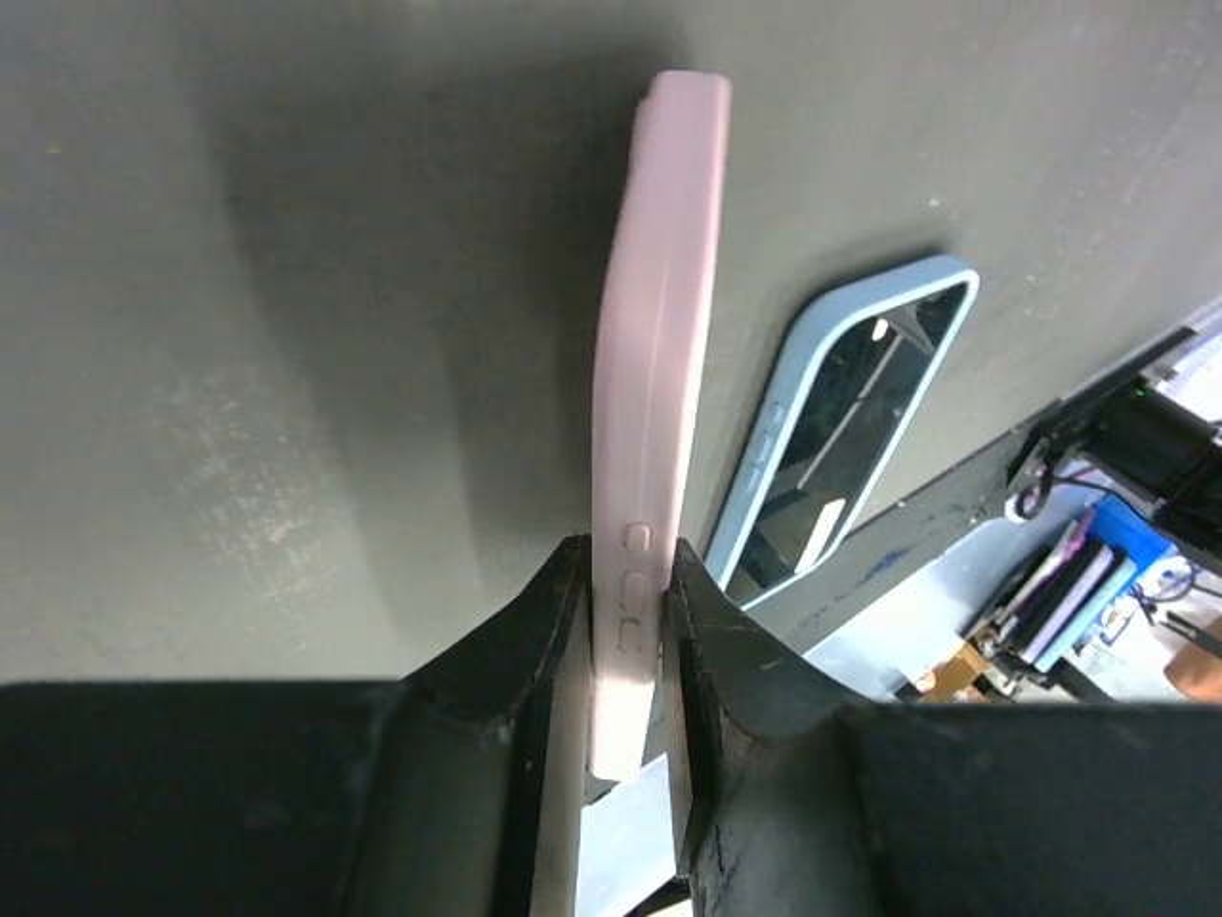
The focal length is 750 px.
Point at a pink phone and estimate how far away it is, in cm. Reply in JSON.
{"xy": [663, 253], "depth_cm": 8.4}
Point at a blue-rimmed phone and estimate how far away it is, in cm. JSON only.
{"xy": [863, 352], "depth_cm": 21.9}
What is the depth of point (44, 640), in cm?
12.6
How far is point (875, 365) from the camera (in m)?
0.23
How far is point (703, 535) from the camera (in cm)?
26.2
